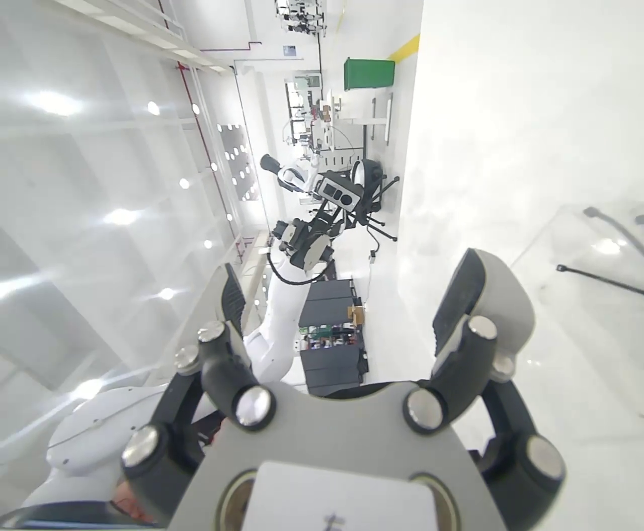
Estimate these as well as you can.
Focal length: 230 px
In camera coordinates, the surface at (118, 280) has a depth of 4.36 metres.
In this image, the surface at (242, 193) is behind the surface at (180, 241) by roughly 1.49 metres.
The surface at (97, 203) and the surface at (400, 79) differ in depth, and the closer of them is the surface at (400, 79).
In this image, the depth of the surface at (180, 189) is roughly 5.60 metres.
The distance from the camera to the surface at (303, 51) comes out to 5.64 metres.
